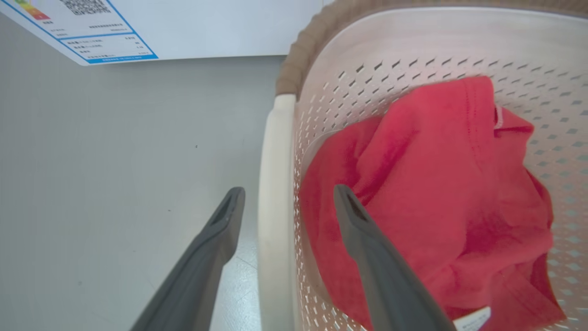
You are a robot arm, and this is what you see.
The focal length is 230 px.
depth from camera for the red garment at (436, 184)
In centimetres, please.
Somewhere near 14.2 cm.
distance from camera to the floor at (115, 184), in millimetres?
I'd estimate 226 mm.
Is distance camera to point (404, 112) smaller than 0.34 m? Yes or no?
Yes.
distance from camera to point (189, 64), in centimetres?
Its depth is about 24.3 cm.
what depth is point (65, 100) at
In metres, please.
I'd say 0.233 m.
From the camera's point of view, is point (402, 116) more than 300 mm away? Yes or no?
No.
